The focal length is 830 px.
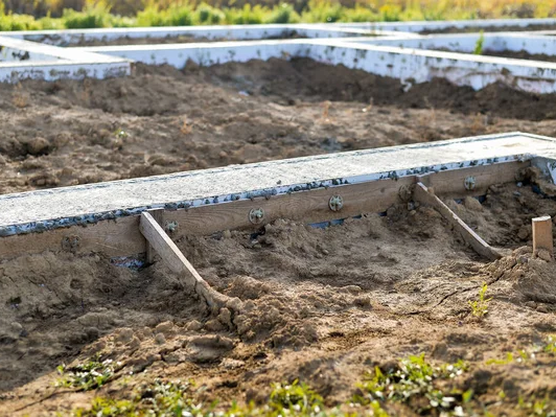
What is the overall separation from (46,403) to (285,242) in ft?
7.07

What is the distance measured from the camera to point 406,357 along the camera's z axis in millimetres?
3606

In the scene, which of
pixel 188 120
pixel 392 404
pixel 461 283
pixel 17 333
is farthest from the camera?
pixel 188 120

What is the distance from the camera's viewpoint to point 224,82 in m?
11.5

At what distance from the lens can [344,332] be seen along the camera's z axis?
4072 millimetres

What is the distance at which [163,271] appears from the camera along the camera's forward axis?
4.75 m

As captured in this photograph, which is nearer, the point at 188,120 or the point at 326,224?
the point at 326,224

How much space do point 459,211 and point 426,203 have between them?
0.94 feet

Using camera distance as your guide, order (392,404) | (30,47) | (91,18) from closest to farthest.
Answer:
1. (392,404)
2. (30,47)
3. (91,18)

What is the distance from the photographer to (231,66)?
12015mm

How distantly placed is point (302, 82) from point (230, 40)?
11.6 ft

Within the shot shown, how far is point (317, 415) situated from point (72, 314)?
1768 mm

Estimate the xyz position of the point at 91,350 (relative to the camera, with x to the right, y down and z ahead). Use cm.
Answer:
(-88, 67, 392)

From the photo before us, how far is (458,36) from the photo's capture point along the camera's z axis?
14.7 m

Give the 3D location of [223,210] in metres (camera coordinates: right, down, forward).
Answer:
(-0.35, 0.01, 5.23)

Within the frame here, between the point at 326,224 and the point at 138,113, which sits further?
the point at 138,113

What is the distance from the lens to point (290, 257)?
511cm

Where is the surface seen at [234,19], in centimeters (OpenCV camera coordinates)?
(-93, -407, 1786)

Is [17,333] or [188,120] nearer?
[17,333]

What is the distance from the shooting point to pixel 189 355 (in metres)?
3.85

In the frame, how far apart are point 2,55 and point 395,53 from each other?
5.31 m

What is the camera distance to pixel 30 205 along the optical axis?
4.93m

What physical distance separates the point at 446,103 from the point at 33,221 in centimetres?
673
